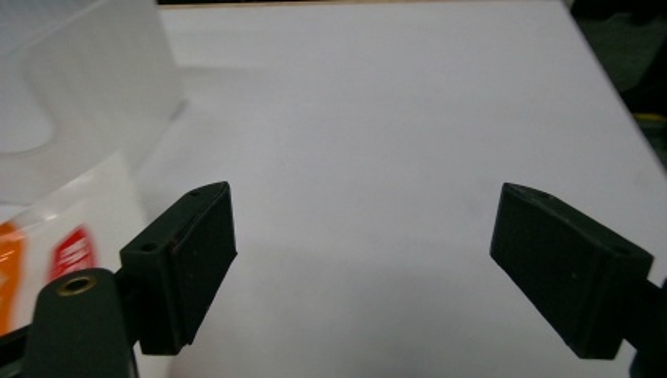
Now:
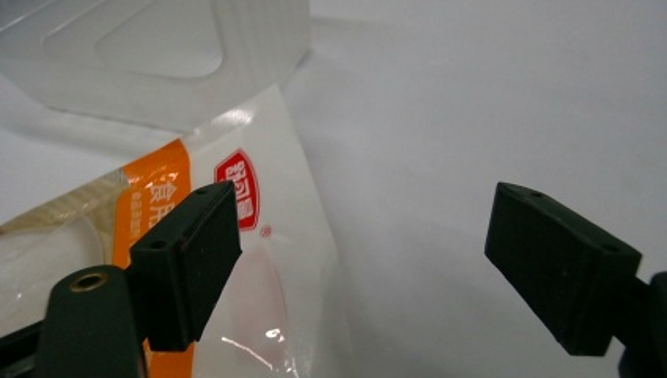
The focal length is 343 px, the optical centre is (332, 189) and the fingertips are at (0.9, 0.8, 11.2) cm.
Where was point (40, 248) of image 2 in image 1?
out of view
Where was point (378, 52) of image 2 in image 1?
[251, 98]
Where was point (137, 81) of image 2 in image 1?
out of view
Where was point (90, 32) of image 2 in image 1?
out of view
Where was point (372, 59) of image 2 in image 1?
[245, 104]
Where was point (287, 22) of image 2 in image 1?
[145, 79]
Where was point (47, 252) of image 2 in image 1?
out of view
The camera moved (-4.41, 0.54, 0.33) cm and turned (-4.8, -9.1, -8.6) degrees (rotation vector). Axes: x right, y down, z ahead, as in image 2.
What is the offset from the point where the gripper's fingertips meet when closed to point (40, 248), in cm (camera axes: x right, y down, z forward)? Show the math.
Match in image 1: out of view, so can't triangulate
Estimated depth ~ 18.5 cm
Right of the camera ~ -16.0 cm
Down from the camera ~ 3.2 cm
Offset = (right, down, depth) - fingertips = (-16.0, 3.2, 18.5) - (0.9, 0.8, 11.2) = (-16.9, 2.4, 7.3) cm
Would closing now pinch that exact spot? no
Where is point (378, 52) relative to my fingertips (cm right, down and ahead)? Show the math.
Match in image 1: (251, 98)
Lens distortion: small
Corrected for the turn = (251, 98) rotated by (4.8, 9.1, 8.6) degrees = (322, 62)
Parallax in x = 322 - 378 = -56 px
Pixels from centre = 322 - 332 = -10 px
Depth = (focal length * move right - pixels from centre * move ahead) / parallax = (343 * (-4.41) - (-10) * 0.33) / (-56) = (-1512.63 - (-3.3)) / (-56) = -1509.33 / (-56) = 27.0 cm
Right of the camera = (x - centre x) * depth / focal length = (378 - 332) * 27.0 / 343 = 3.6 cm
Down from the camera = (y - centre y) * depth / focal length = (52 - 189) * 27.0 / 343 = -10.8 cm
Offset = (right, down, depth) - fingertips = (3.6, -10.8, 27.0) - (0.9, 0.8, 11.2) = (2.7, -11.6, 15.8) cm
Would closing now pinch that exact spot? no
